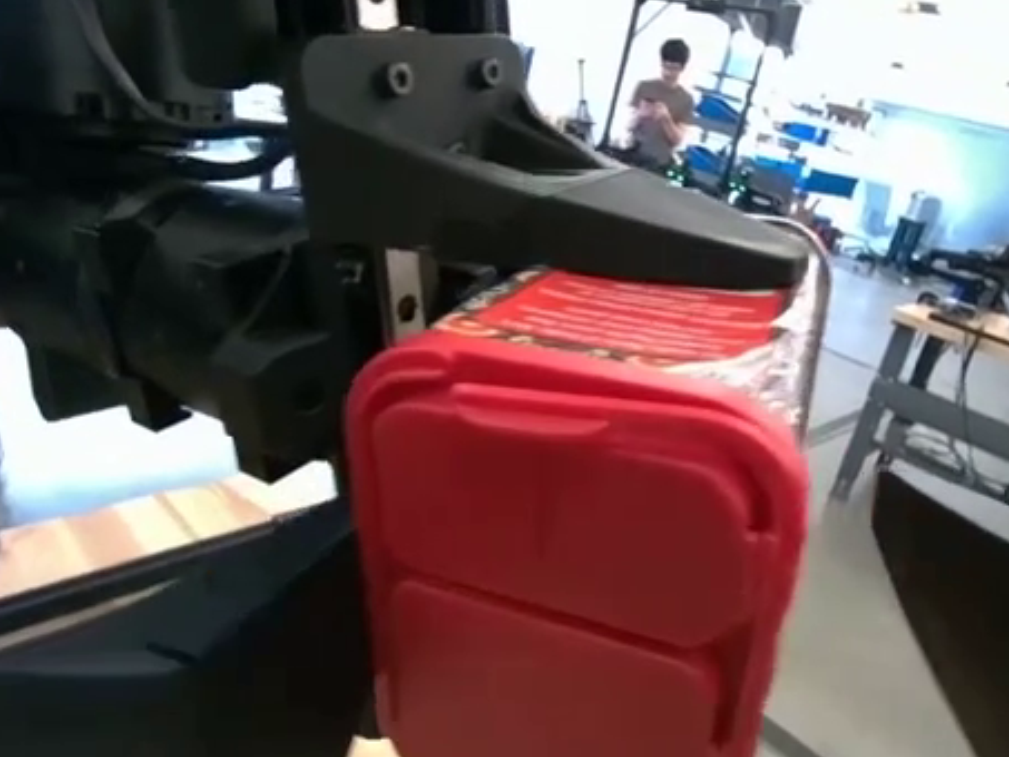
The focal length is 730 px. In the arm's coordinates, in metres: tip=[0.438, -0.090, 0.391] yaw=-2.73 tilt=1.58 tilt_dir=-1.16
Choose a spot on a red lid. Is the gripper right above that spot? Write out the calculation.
Red lid: at (575, 573)
Going straight down, the gripper lands at: (659, 511)
Offset right in the image ≈ -0.013 m
Offset up in the image ≈ -0.032 m
Image right, in the arm's axes = (cos(yaw), sin(yaw)) = (cos(-2.73), sin(-2.73)) = (-0.916, -0.400)
Image up, in the arm's axes = (-sin(yaw), cos(yaw)) = (0.400, -0.916)
Move = offset right × image right + offset up × image up = -0.013 × (-0.916, -0.400) + (-0.032) × (0.400, -0.916) = (-0.001, 0.035) m
Target = tip + move = (0.438, -0.090) + (-0.001, 0.035) = (0.437, -0.055) m
Distance to move = √((-0.001)² + 0.035²) = 0.035 m
Lined up (within 0.02 m)? 0.035 ≥ 0.02, so no
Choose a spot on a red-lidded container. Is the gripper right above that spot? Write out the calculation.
Red-lidded container: at (649, 303)
Going straight down, the gripper lands at: (659, 511)
Offset right in the image ≈ -0.007 m
Offset up in the image ≈ -0.002 m
Image right, in the arm's axes = (cos(yaw), sin(yaw)) = (cos(-2.73), sin(-2.73)) = (-0.916, -0.400)
Image up, in the arm's axes = (-sin(yaw), cos(yaw)) = (0.400, -0.916)
Move = offset right × image right + offset up × image up = -0.007 × (-0.916, -0.400) + (-0.002) × (0.400, -0.916) = (0.006, 0.005) m
Target = tip + move = (0.438, -0.090) + (0.006, 0.005) = (0.444, -0.085) m
Distance to move = √(0.006² + 0.005²) = 0.008 m
Lined up (within 0.02 m)? 0.008 < 0.02, so yes
